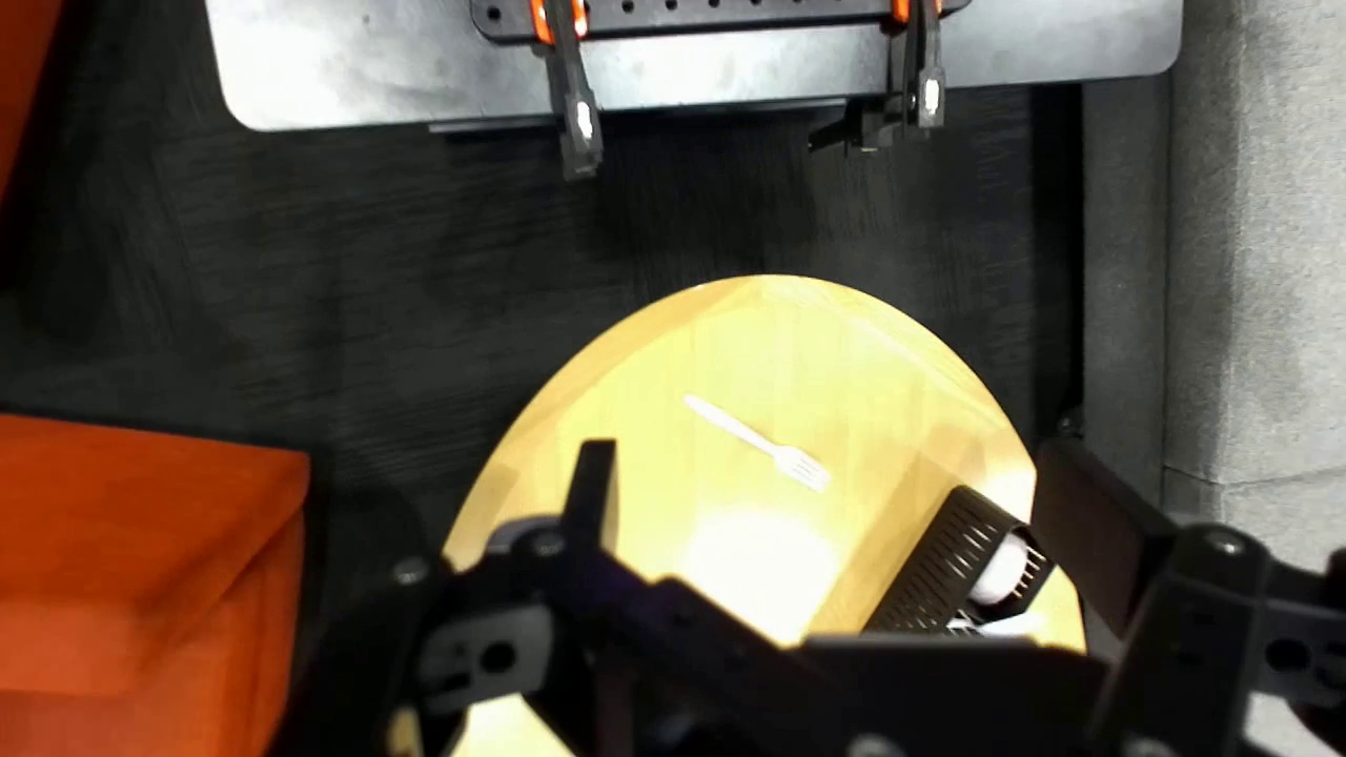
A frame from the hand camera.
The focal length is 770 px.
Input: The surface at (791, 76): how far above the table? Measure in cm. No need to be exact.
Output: 21 centimeters
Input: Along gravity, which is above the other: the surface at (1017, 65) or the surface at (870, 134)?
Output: The surface at (1017, 65)
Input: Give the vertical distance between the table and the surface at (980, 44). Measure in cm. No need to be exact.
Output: 21 centimeters
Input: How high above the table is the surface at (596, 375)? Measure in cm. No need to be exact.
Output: 0 centimeters
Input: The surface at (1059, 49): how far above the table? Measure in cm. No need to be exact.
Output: 21 centimeters
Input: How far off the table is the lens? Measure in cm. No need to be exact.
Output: 68 centimeters
